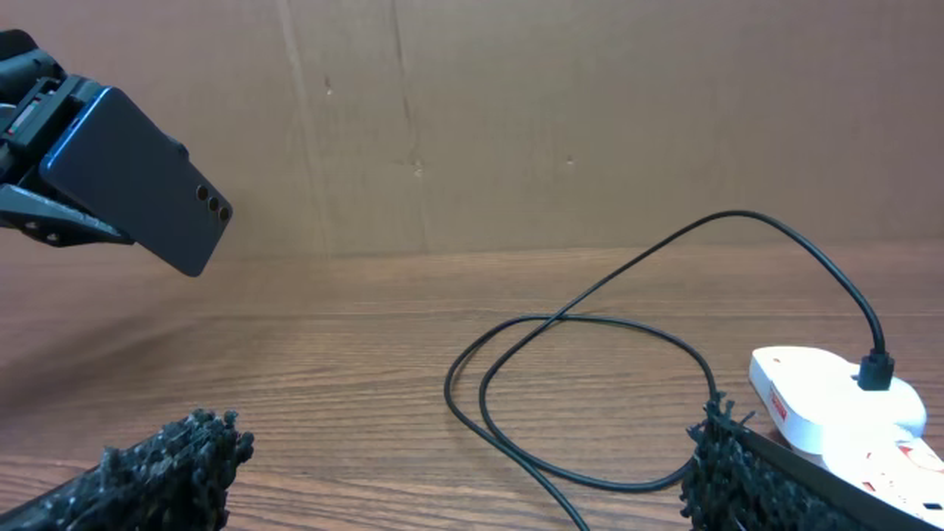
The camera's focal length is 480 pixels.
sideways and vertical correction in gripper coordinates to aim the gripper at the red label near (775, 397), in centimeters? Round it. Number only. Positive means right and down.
[+19, +13]
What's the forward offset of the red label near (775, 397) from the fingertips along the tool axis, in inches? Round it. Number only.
7
